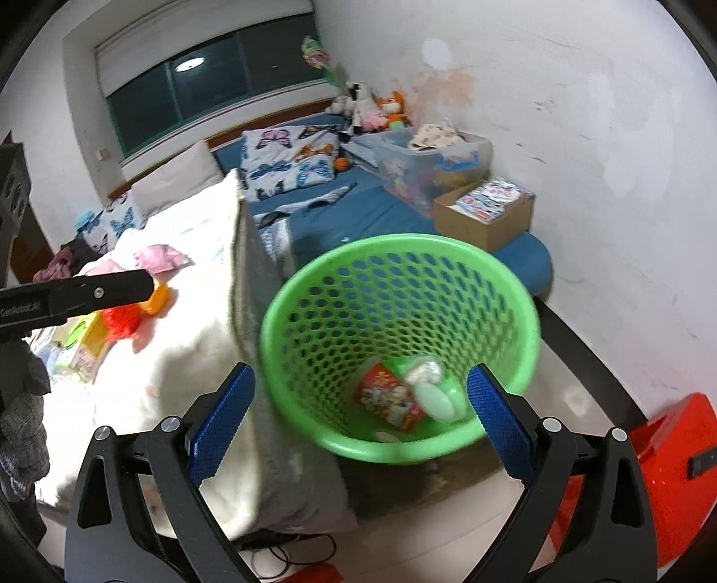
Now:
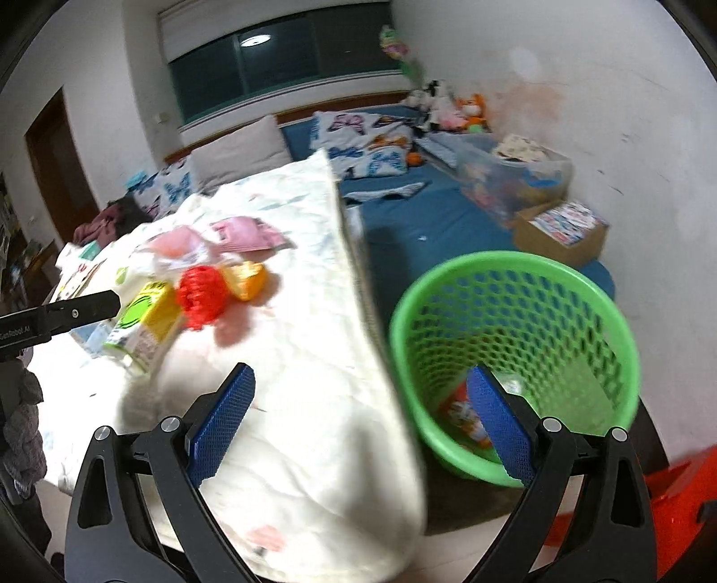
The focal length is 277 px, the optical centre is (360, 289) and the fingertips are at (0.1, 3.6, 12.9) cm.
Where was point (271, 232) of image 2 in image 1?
[175, 254]
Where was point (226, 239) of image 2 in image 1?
[138, 266]
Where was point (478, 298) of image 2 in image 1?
[366, 286]
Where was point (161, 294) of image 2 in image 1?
[93, 319]
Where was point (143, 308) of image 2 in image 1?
[80, 331]
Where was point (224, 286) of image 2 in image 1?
[135, 304]
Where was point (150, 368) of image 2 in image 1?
[90, 379]
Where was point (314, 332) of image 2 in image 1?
[195, 331]
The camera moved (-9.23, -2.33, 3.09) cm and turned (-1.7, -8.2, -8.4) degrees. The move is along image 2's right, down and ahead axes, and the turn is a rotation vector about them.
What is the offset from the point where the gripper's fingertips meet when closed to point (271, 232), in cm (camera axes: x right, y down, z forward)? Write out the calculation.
In image 1: (175, 254)
Lens distortion: too large to triangulate
Depth ~ 31.7 cm
Right of the camera ~ -10.7 cm
Down from the camera ~ -6.9 cm
From the fingertips = (right, down, depth) - fingertips = (-10.7, -6.9, 31.7) - (0.1, 3.6, 12.9) = (-10.8, -10.5, 18.8) cm
Between the fingers? no
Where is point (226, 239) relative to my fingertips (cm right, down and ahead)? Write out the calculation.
In image 1: (138, 266)
Lens distortion: too large to triangulate
Depth ~ 28.9 cm
Right of the camera ~ -15.5 cm
Down from the camera ~ -5.7 cm
From the fingertips = (right, down, depth) - fingertips = (-15.5, -5.7, 28.9) - (0.1, 3.6, 12.9) = (-15.6, -9.3, 16.0) cm
Between the fingers? no
